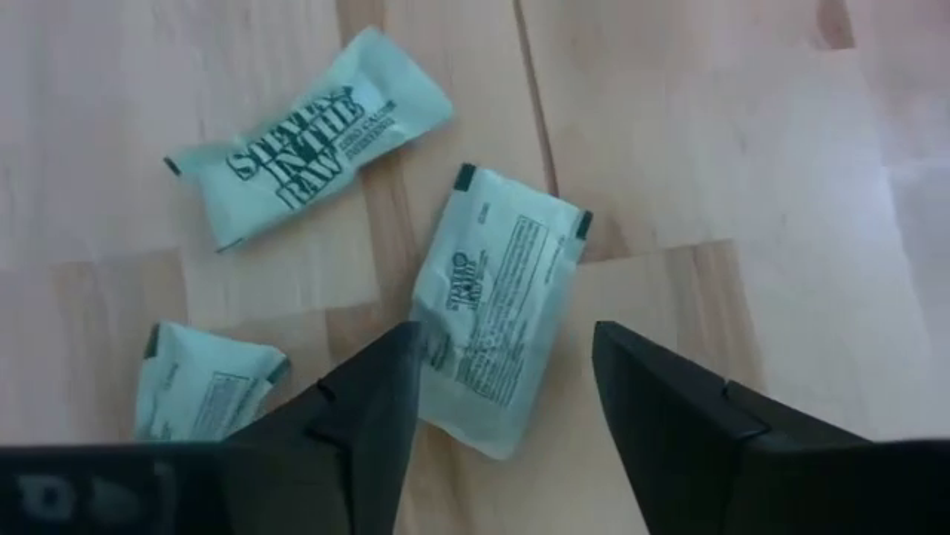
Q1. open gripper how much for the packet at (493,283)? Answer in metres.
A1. Roughly 0.033 meters.

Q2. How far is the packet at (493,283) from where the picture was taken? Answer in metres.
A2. About 0.109 meters from the camera.

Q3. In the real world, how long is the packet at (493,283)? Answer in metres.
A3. It's 0.059 meters long.

